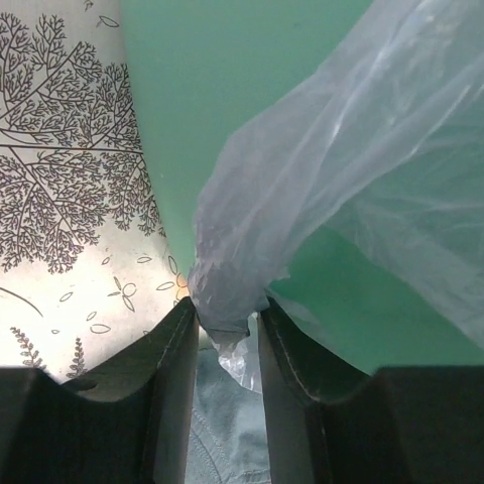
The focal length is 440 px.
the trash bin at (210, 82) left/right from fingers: Left 6 mm
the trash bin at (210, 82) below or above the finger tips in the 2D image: Above
